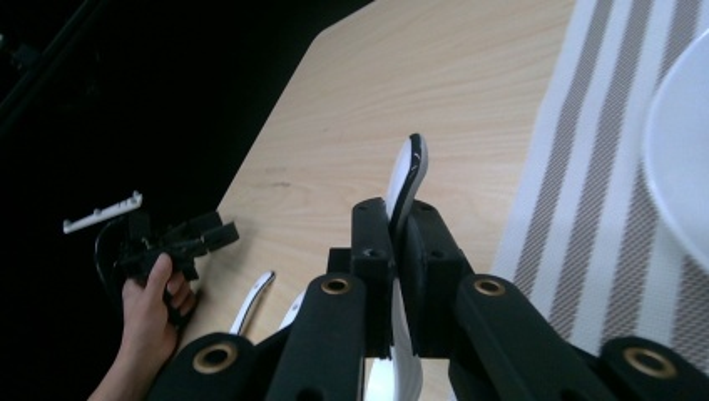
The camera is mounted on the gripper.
Find the depth of the point at column 489, row 313.

It's roughly 6cm from the lens.

How far is the point at column 149, row 288 from where the picture was taken?

Roughly 39cm from the viewpoint.

Verify: the point at column 137, row 271 has smaller depth from the camera than the point at column 204, row 157. Return a boolean.

True

Distance of the point at column 368, row 134 from the lens?

I'd estimate 37cm.

